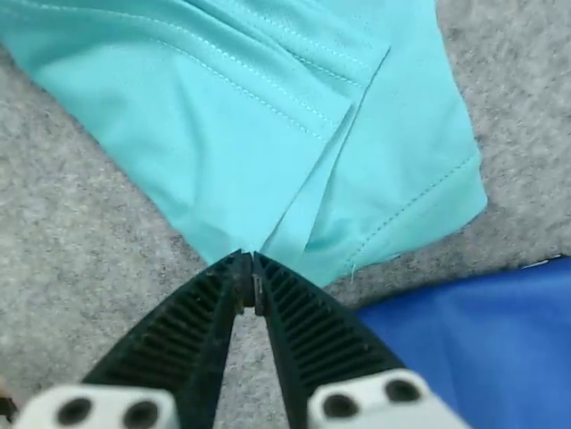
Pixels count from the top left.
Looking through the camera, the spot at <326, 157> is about 16 cm away.
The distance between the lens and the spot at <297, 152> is 16 cm.
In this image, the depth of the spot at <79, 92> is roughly 15 cm.
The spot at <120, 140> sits 15 cm from the camera.
